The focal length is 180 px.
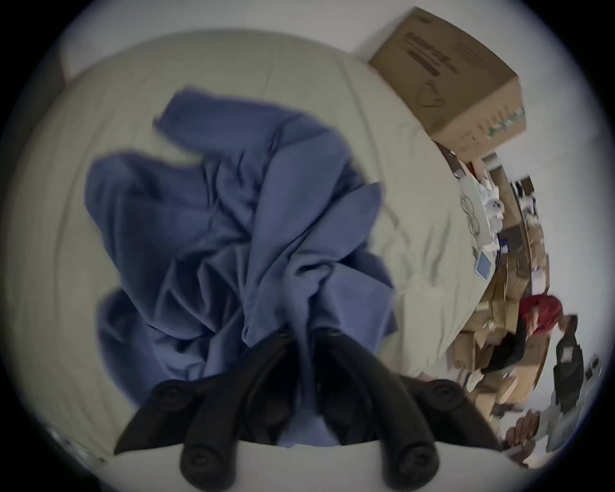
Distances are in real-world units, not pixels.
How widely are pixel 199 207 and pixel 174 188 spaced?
1.25 inches

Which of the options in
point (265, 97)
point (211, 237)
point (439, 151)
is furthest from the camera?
point (439, 151)

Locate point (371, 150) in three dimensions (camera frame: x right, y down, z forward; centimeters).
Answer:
(10.7, -16.3, 26.7)

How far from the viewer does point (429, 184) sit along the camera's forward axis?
0.339 metres

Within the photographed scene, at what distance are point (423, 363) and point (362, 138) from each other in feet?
1.311

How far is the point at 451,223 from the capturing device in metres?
0.357

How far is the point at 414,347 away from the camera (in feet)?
0.736

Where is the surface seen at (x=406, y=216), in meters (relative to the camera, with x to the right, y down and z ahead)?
(0.160, -0.049, 0.266)

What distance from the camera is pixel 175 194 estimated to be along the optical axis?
0.134 metres

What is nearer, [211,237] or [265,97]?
[211,237]

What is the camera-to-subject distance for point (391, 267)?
0.742 ft

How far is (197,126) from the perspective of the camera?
142 mm

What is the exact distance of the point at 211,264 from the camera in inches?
5.51

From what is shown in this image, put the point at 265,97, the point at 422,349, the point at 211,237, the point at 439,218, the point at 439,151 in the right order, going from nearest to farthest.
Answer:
the point at 211,237, the point at 265,97, the point at 422,349, the point at 439,218, the point at 439,151

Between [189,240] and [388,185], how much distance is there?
10.94 inches

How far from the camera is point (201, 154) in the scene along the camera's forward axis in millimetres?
152

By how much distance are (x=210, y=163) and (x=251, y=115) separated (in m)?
0.070

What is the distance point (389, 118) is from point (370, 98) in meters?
0.070

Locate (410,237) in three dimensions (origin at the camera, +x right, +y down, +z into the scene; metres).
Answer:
(0.163, -0.014, 0.259)

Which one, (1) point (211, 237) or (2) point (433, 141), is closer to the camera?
(1) point (211, 237)

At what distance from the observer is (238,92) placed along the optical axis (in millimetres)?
188

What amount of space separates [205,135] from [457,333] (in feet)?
1.887

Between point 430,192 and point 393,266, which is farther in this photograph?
point 430,192
